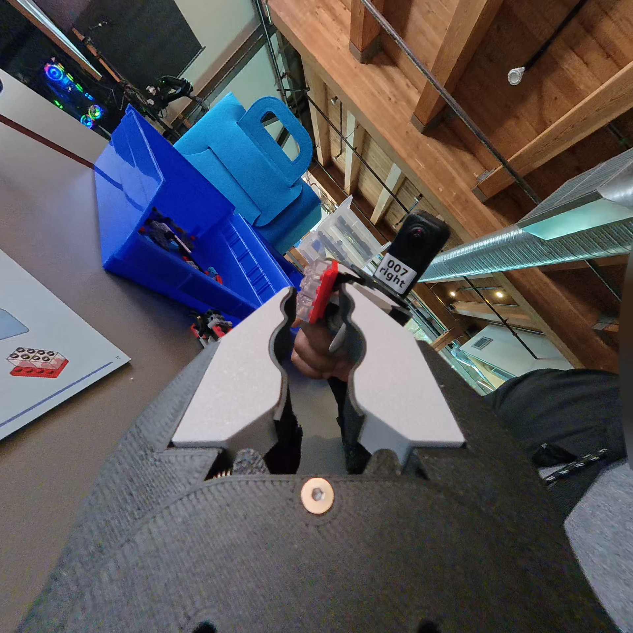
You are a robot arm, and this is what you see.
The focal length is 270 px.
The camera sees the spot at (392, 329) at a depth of 10.0 centimeters.
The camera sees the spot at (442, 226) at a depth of 25.0 centimeters.
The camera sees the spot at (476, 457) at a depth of 6.0 centimeters.
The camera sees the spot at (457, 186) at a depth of 354.7 centimeters.
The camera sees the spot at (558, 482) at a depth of 22.5 centimeters.
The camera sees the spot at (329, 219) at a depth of 176.7 centimeters.
